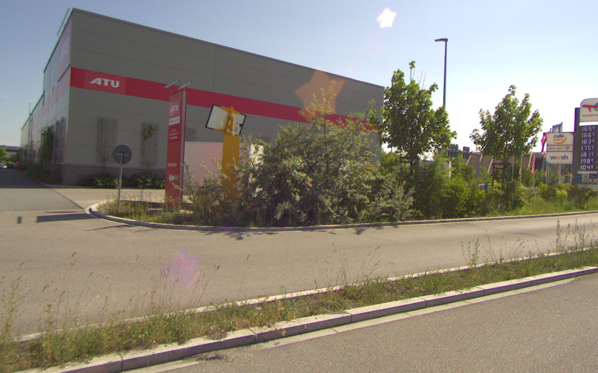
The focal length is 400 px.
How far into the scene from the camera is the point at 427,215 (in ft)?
43.8

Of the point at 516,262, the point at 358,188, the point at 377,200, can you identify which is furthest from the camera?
the point at 358,188

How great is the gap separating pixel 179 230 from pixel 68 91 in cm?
1610

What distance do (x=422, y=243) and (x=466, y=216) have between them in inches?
217

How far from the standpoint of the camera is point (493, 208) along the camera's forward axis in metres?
16.2

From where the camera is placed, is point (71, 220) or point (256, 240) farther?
point (71, 220)

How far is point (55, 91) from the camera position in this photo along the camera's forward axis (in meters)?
25.0

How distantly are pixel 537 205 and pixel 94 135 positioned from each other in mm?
22186

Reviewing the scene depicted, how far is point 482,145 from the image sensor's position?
19.9 metres

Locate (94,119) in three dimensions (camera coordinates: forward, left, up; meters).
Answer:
(21.29, 11.41, 3.56)

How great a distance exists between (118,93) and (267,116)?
10.3 metres

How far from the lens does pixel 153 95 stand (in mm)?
23325

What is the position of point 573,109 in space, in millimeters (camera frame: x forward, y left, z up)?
(25858, -16728, 4577)

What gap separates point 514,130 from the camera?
749 inches

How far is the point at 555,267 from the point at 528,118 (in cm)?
1533

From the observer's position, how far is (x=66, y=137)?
67.3 ft

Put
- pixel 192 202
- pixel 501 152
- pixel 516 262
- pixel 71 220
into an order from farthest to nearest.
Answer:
1. pixel 501 152
2. pixel 192 202
3. pixel 71 220
4. pixel 516 262

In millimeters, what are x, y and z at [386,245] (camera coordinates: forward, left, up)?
(8548, -1800, -1168)

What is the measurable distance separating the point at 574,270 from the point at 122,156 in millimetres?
11444

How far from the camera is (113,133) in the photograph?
22.0 metres

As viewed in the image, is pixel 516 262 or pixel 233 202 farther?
pixel 233 202

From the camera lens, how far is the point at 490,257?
7.28m

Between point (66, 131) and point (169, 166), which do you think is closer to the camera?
point (169, 166)
